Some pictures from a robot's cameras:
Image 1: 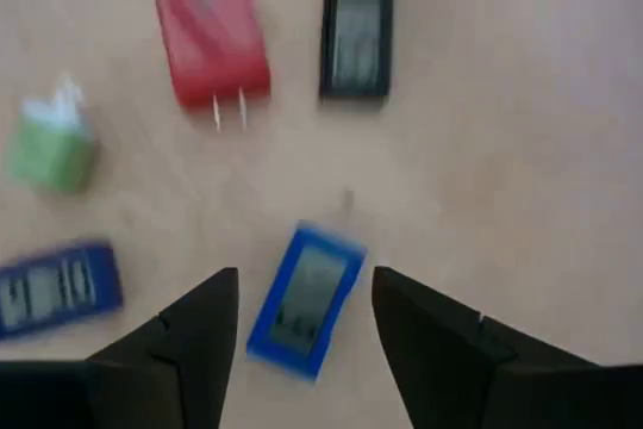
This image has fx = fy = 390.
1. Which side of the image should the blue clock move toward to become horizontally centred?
Right
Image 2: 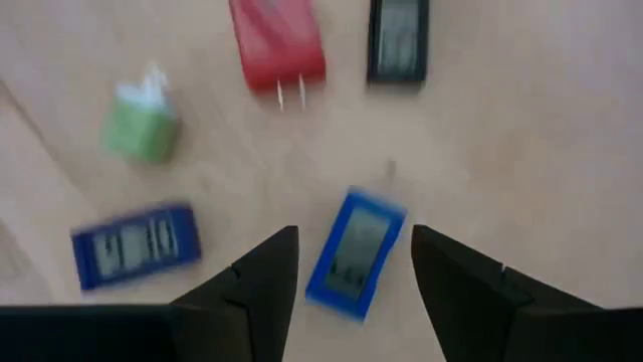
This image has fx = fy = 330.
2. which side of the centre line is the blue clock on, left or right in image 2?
Left
